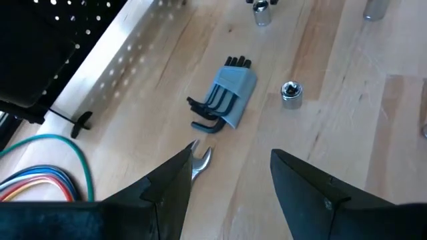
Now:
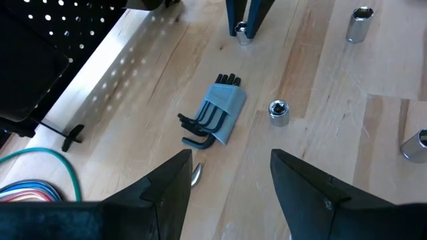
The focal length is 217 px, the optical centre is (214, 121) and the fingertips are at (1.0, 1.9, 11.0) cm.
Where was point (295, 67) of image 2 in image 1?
[309, 48]
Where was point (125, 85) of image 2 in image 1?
[132, 71]
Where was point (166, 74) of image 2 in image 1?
[173, 59]
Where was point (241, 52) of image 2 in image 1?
[251, 34]
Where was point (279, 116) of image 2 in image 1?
[292, 98]
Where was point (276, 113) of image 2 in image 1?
[289, 94]
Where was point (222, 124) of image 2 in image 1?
[232, 107]
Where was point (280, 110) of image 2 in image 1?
[293, 92]
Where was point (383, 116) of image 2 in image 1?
[404, 96]
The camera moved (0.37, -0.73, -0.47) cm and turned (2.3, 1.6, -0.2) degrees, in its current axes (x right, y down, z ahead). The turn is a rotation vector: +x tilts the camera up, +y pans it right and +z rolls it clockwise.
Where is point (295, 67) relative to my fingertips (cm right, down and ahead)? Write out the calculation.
Same point in image 1: (309, 48)
Lens distortion: small
With the camera's turn undone = (309, 48) rotated by (-2.3, -1.6, 0.2) degrees = (301, 59)
Parallax in y = 59 - 67 = -8 px, too small to triangulate
Depth ≈ 21.6 cm
Right of the camera = (x - centre x) * depth / focal length = (295 - 214) * 21.6 / 217 = 8.1 cm
Down from the camera = (y - centre y) * depth / focal length = (67 - 121) * 21.6 / 217 = -5.4 cm
Offset = (right, down, depth) - fingertips = (8.1, -5.4, 21.6) - (1.0, 1.9, 11.0) = (7.1, -7.3, 10.6) cm
Would closing now pinch that exact spot? no
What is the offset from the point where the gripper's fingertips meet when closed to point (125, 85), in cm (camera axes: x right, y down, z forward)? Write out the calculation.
Same point in image 1: (132, 71)
Lens distortion: small
With the camera's turn undone = (132, 71) rotated by (-2.3, -1.6, 0.2) degrees = (126, 79)
Parallax in y = 79 - 85 = -6 px, too small to triangulate
Depth ≈ 29.2 cm
Right of the camera ≈ -12.2 cm
Down from the camera ≈ -4.9 cm
Offset = (right, down, depth) - fingertips = (-12.2, -4.9, 29.2) - (1.0, 1.9, 11.0) = (-13.2, -6.8, 18.2) cm
Would closing now pinch that exact spot? no
